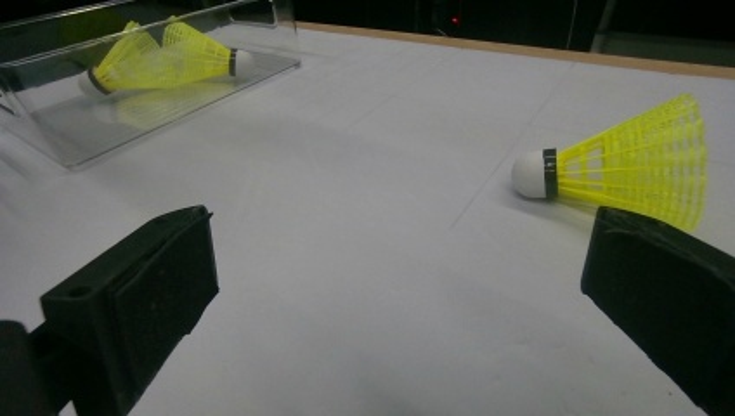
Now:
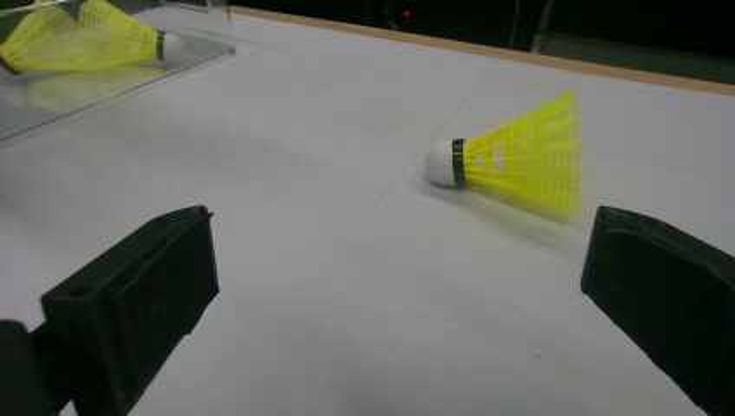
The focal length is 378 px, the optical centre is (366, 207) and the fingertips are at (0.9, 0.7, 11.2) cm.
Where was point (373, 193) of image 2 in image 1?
[455, 205]
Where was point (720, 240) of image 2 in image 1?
out of view
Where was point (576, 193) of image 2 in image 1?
[698, 208]
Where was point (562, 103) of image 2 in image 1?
[679, 107]
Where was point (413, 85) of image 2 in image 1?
[483, 93]
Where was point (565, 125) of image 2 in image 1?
[686, 132]
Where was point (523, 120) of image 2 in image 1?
[629, 127]
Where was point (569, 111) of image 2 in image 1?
[690, 117]
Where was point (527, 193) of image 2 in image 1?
[634, 207]
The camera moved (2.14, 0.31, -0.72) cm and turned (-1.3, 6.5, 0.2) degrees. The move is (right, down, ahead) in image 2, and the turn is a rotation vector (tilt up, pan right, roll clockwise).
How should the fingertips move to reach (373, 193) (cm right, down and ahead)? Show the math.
Same point in image 1: (455, 205)
Lens distortion: small
Without the rotation = (455, 205) rotated by (1.3, -6.5, -0.2) degrees = (411, 196)
Disparity in x = 411 - 373 = 38 px
Pixels from centre = 411 - 366 = 45 px
Depth = (focal length × move right - pixels from centre × move ahead) / disparity = (378 × 2.14 - 45 × (-0.72)) / 38 = (808.92 - (-32.4)) / 38 = 841.32 / 38 = 22.1 cm
Right of the camera = (x - centre x) × depth / focal length = (373 - 366) × 22.1 / 378 = 0.4 cm
Down from the camera = (y - centre y) × depth / focal length = (193 - 207) × 22.1 / 378 = -0.8 cm
Offset = (right, down, depth) - fingertips = (0.4, -0.8, 22.1) - (0.9, 0.7, 11.2) = (-0.5, -1.5, 10.9) cm
Between the fingers? no
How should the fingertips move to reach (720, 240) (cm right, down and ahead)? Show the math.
Same point in image 1: out of view, so can't triangulate
Estimated depth ≈ 19.5 cm
Right of the camera = (x - centre x) × depth / focal length = (720 - 366) × 19.5 / 378 = 18.3 cm
Down from the camera = (y - centre y) × depth / focal length = (240 - 207) × 19.5 / 378 = 1.7 cm
Offset = (right, down, depth) - fingertips = (18.3, 1.7, 19.5) - (0.9, 0.7, 11.2) = (17.4, 1.0, 8.3) cm
Between the fingers? no
